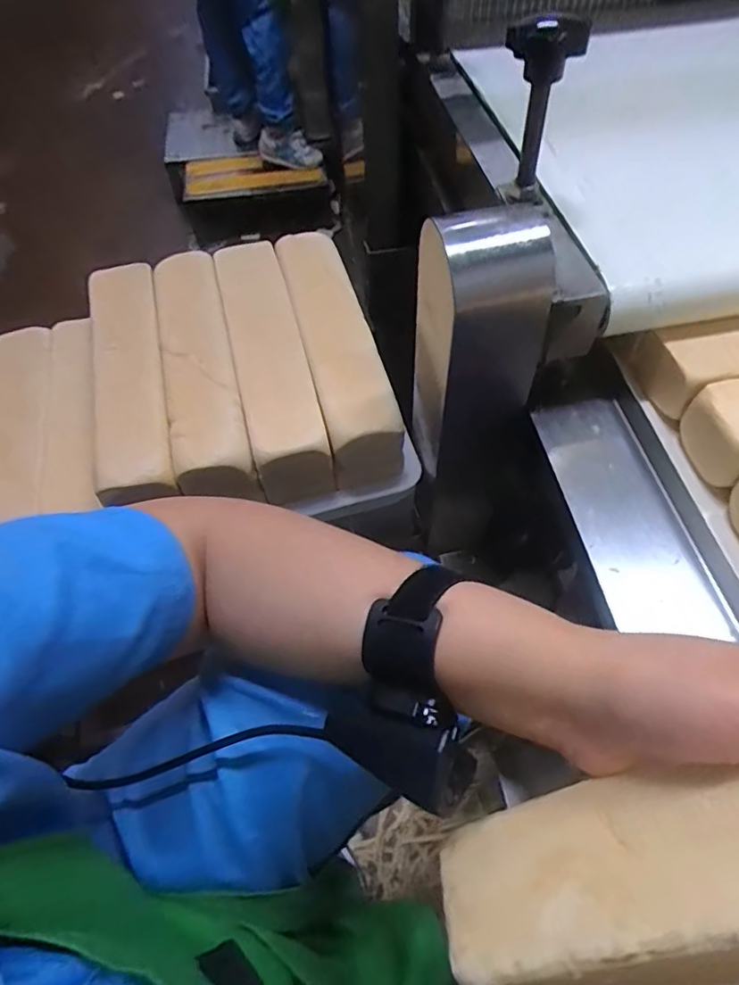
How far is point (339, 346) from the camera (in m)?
0.634
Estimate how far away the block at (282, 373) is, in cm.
66.8
